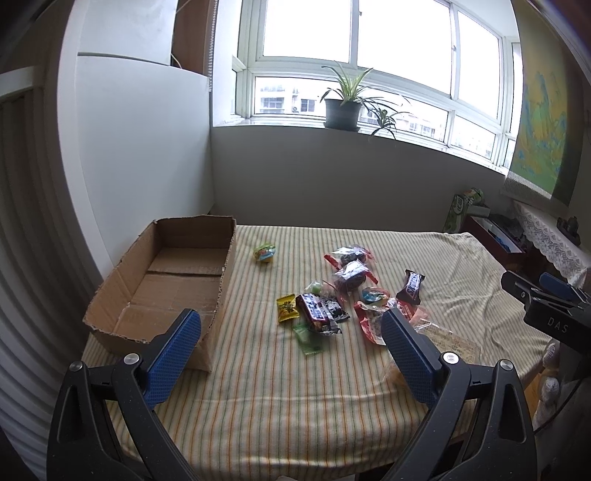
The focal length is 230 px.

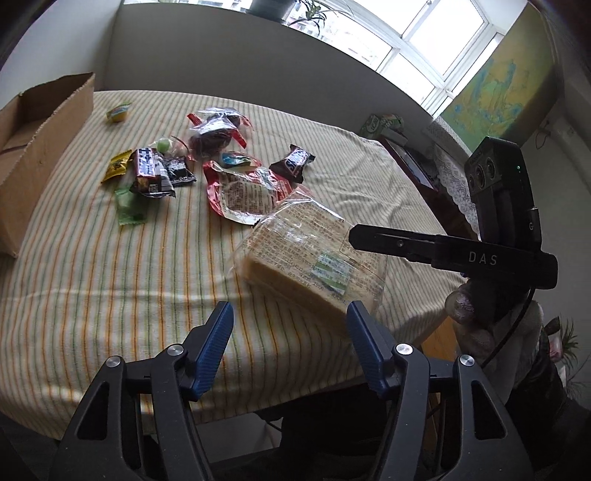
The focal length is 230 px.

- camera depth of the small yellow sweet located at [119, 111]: 19 centimetres.
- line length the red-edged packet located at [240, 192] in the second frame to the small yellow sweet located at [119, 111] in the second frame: 21 centimetres.
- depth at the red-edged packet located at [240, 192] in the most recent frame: 20 centimetres.
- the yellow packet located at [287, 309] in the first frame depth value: 29 centimetres.
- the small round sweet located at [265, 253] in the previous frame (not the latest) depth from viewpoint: 38 centimetres.
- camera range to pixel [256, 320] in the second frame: 15 centimetres.
